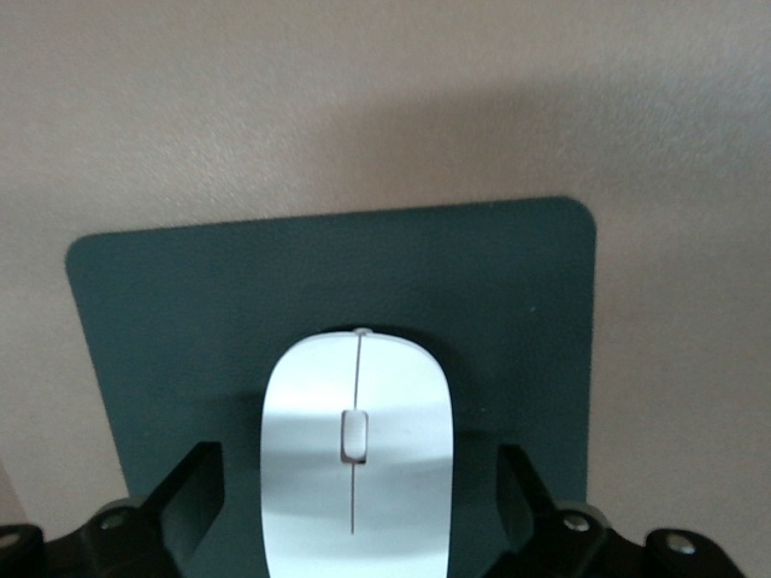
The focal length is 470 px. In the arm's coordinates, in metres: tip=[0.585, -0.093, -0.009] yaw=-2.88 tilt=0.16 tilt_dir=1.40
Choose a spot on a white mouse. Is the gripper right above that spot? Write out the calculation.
White mouse: at (357, 453)
Going straight down, the gripper lands at: (360, 470)
Offset right in the picture ≈ 0.003 m
Offset up in the picture ≈ 0.024 m
Picture right, in the arm's axes = (cos(yaw), sin(yaw)) = (cos(-2.88), sin(-2.88)) = (-0.966, -0.259)
Picture up, in the arm's axes = (-sin(yaw), cos(yaw)) = (0.259, -0.966)
Move = offset right × picture right + offset up × picture up = 0.003 × (-0.966, -0.259) + 0.024 × (0.259, -0.966) = (0.003, -0.024) m
New position = tip + move = (0.585, -0.093) + (0.003, -0.024) = (0.588, -0.117) m
Length of the move = √(0.003² + (-0.024)²) = 0.024 m
Lined up (within 0.02 m)? 0.024 ≥ 0.02, so no
